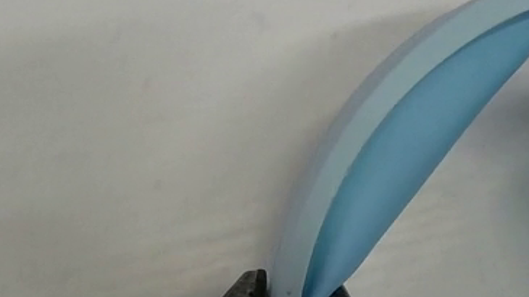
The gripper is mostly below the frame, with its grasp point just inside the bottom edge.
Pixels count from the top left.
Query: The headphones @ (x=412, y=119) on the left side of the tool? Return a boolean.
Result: False
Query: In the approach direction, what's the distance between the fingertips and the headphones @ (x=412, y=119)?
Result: Around 11 mm
